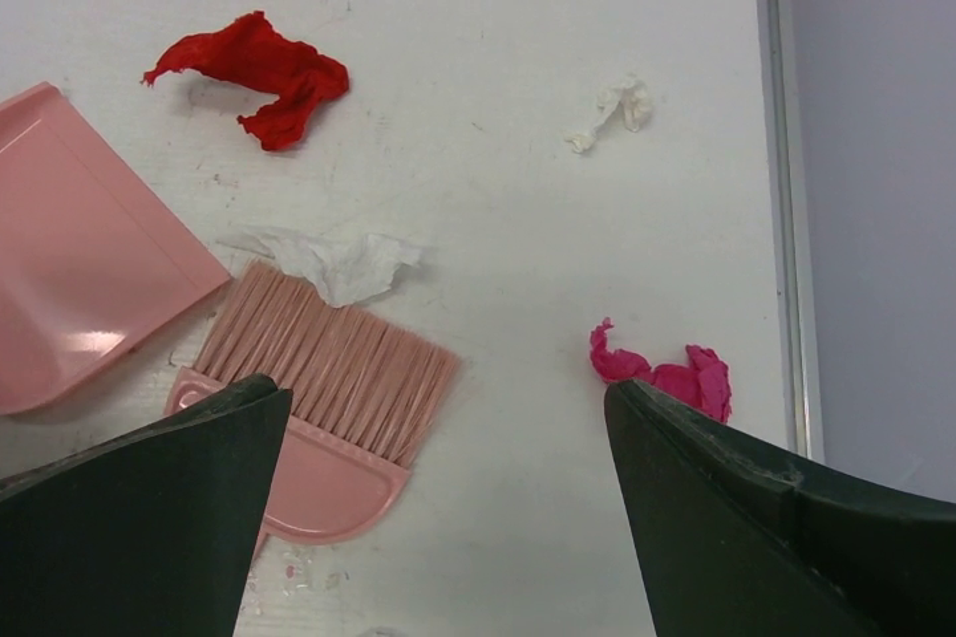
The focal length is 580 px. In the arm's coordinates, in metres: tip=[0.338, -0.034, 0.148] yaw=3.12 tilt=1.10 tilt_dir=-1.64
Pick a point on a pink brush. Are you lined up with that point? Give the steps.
Pink brush: at (367, 374)
Spot straight below the gripper: (416, 416)
Offset right in the image ≈ -0.025 m
Offset up in the image ≈ 0.020 m
Image right, in the arm's axes = (cos(yaw), sin(yaw)) = (cos(3.12), sin(3.12)) = (-1.000, 0.022)
Image up, in the arm's axes = (-sin(yaw), cos(yaw)) = (-0.022, -1.000)
Move = offset right × image right + offset up × image up = -0.025 × (-1.000, 0.022) + 0.020 × (-0.022, -1.000) = (0.025, -0.021) m
New position = tip + move = (0.338, -0.034) + (0.025, -0.021) = (0.363, -0.055) m
Distance to move = √(0.025² + (-0.021)²) = 0.033 m
Lined up (within 0.02 m)? 0.033 ≥ 0.02, so no
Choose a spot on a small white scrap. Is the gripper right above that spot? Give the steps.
Small white scrap: at (626, 96)
Spot straight below the gripper: (416, 416)
Offset right in the image ≈ 0.115 m
Offset up in the image ≈ 0.180 m
Image right, in the arm's axes = (cos(yaw), sin(yaw)) = (cos(3.12), sin(3.12)) = (-1.000, 0.022)
Image up, in the arm's axes = (-sin(yaw), cos(yaw)) = (-0.022, -1.000)
Move = offset right × image right + offset up × image up = 0.115 × (-1.000, 0.022) + 0.180 × (-0.022, -1.000) = (-0.119, -0.177) m
New position = tip + move = (0.338, -0.034) + (-0.119, -0.177) = (0.219, -0.211) m
Distance to move = √((-0.119)² + (-0.177)²) = 0.213 m
Lined up (within 0.02 m)? 0.213 ≥ 0.02, so no
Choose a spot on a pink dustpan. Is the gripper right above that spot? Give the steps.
Pink dustpan: at (51, 262)
Spot straight below the gripper: (416, 416)
Offset right in the image ≈ -0.184 m
Offset up in the image ≈ 0.073 m
Image right, in the arm's axes = (cos(yaw), sin(yaw)) = (cos(3.12), sin(3.12)) = (-1.000, 0.022)
Image up, in the arm's axes = (-sin(yaw), cos(yaw)) = (-0.022, -1.000)
Move = offset right × image right + offset up × image up = -0.184 × (-1.000, 0.022) + 0.073 × (-0.022, -1.000) = (0.182, -0.077) m
New position = tip + move = (0.338, -0.034) + (0.182, -0.077) = (0.520, -0.111) m
Distance to move = √(0.182² + (-0.077)²) = 0.198 m
Lined up (within 0.02 m)? 0.198 ≥ 0.02, so no
